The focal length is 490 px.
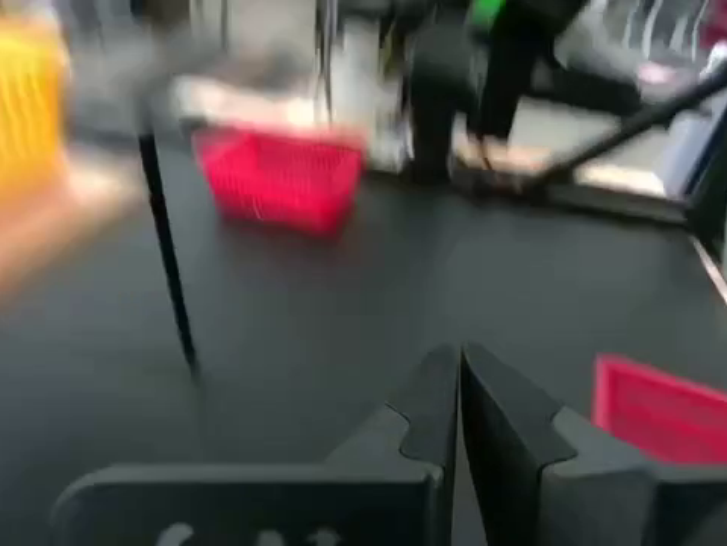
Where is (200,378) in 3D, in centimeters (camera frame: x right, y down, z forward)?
(-11.1, 7.3, 35.0)

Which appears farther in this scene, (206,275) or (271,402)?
(206,275)

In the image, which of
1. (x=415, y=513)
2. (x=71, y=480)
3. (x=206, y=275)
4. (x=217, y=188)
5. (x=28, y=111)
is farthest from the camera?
(x=217, y=188)

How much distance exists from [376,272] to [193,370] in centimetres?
18.5

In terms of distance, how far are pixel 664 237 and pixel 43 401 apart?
63.3cm

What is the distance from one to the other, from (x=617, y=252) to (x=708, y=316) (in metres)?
0.117

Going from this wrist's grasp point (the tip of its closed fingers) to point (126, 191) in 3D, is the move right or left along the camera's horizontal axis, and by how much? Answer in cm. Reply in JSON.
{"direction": "left", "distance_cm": 14.2}

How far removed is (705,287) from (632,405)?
0.270 meters

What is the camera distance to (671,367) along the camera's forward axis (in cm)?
38.8

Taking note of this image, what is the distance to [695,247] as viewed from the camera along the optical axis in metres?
0.551

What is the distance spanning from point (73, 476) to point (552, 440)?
1.011 feet

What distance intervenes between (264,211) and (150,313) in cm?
17.1

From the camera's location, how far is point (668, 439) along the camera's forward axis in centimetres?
30.6

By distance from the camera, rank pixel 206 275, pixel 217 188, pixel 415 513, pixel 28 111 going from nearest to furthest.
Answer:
pixel 415 513
pixel 28 111
pixel 206 275
pixel 217 188

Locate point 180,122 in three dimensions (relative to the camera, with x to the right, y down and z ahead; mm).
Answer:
(-240, -200, 676)

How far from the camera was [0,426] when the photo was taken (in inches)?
12.27

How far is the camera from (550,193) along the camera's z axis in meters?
0.613

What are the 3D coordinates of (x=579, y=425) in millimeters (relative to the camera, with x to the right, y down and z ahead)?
(30, 21, 64)

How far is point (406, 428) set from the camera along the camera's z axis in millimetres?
66

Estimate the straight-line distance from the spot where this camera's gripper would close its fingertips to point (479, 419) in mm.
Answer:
27

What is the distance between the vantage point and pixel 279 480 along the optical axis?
35 millimetres

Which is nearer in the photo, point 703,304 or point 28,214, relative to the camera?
point 28,214

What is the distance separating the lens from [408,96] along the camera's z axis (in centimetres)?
55.4

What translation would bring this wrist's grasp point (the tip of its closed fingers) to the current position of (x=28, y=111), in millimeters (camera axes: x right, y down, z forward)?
(-169, -92, 124)

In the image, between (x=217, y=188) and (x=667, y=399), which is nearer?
(x=667, y=399)

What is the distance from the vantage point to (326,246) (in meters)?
0.491

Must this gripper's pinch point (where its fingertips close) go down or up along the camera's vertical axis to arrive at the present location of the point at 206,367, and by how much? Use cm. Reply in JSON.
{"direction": "down", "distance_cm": 4.7}
